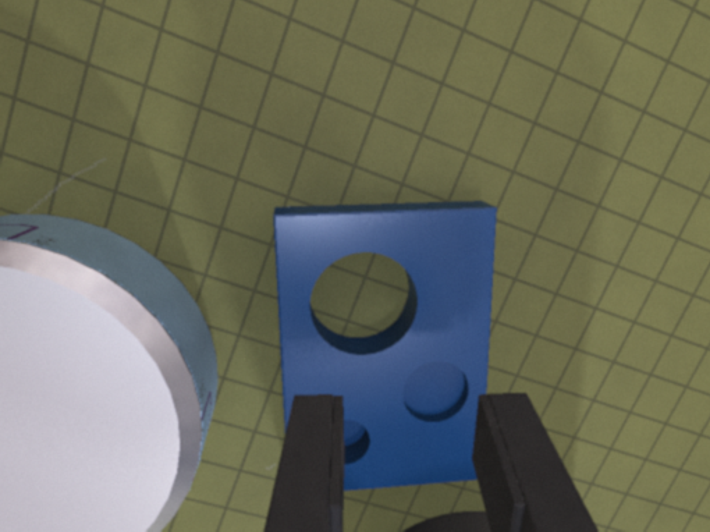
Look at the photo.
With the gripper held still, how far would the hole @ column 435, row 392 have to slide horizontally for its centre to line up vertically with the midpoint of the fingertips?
around 21mm

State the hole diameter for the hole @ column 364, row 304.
around 28mm

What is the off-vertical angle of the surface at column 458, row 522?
around 2°

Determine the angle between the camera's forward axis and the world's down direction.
around 16°

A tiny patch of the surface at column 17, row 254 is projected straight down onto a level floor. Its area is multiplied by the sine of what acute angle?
around 45°

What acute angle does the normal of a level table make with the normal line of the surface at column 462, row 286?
around 0°

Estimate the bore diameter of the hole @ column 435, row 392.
around 18mm

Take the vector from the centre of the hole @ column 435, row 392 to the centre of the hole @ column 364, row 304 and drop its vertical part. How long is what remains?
around 32mm

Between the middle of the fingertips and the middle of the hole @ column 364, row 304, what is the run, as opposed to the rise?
around 12mm

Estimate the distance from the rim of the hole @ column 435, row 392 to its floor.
around 4mm

